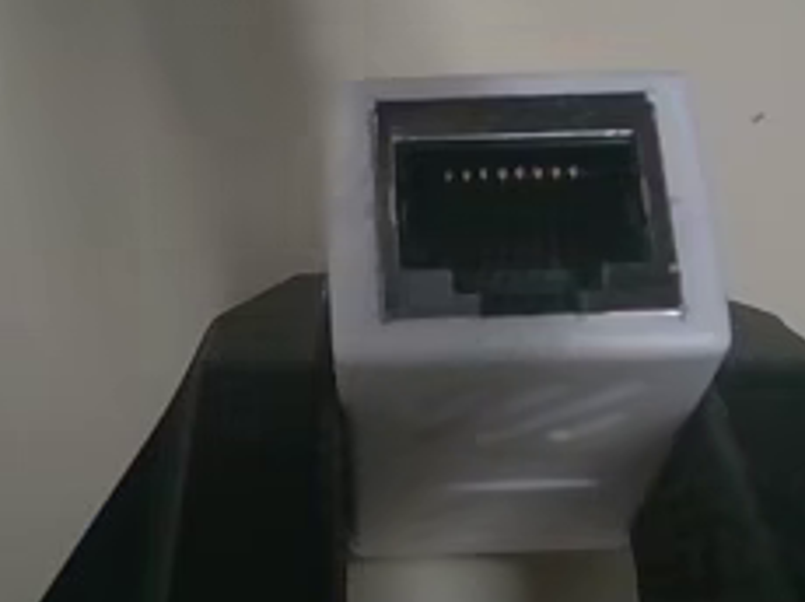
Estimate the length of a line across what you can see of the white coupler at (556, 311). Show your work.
Actual size ~ 2.1 cm
Opposite edges: (334, 321), (726, 305)
Size in the image = sqrt((726 - 334)**2 + (321 - 305)**2) = 392 px
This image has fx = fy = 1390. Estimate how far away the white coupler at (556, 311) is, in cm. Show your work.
Depth = focal length * actual size / size in the image = 1390 * 2.1 / 392 = 7.4 cm
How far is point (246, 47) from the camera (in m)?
0.11
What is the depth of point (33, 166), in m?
0.11
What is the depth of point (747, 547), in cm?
6.9
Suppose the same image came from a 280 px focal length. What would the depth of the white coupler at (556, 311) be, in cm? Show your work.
Depth = focal length * actual size / size in the image = 280 * 2.1 / 392 = 1.5 cm
